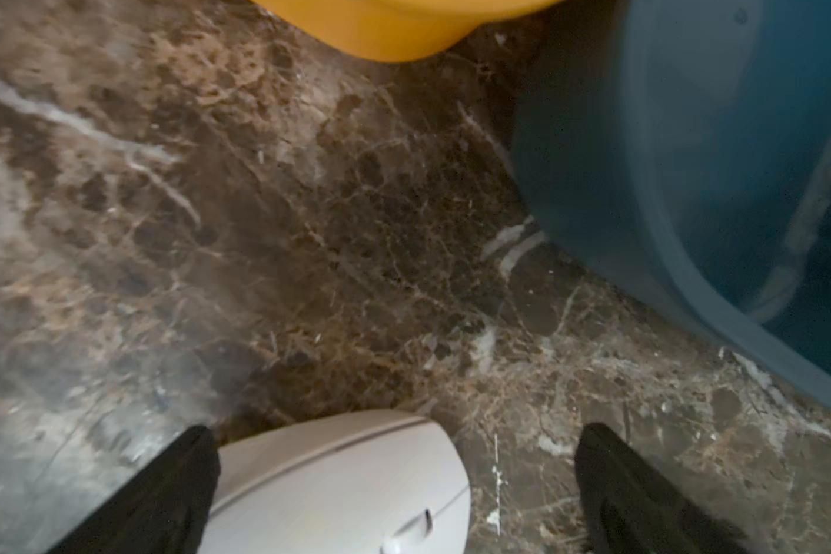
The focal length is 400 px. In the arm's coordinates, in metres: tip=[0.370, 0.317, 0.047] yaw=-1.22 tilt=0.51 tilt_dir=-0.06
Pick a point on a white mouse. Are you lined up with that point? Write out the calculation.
White mouse: at (322, 500)
Going straight down, the gripper lands at: (374, 386)
Error right in the picture ≈ -0.017 m
Error up in the picture ≈ -0.015 m
Picture right, in the arm's axes = (cos(yaw), sin(yaw)) = (cos(-1.22), sin(-1.22)) = (0.344, -0.939)
Picture up, in the arm's axes = (-sin(yaw), cos(yaw)) = (0.939, 0.344)
Move = error right · picture right + error up · picture up = -0.017 · (0.344, -0.939) + (-0.015) · (0.939, 0.344) = (-0.020, 0.011) m
Target = tip + move = (0.370, 0.317) + (-0.020, 0.011) = (0.350, 0.328) m
Length of the move = √((-0.020)² + 0.011²) = 0.023 m
Lined up (within 0.02 m)? 0.023 ≥ 0.02, so no
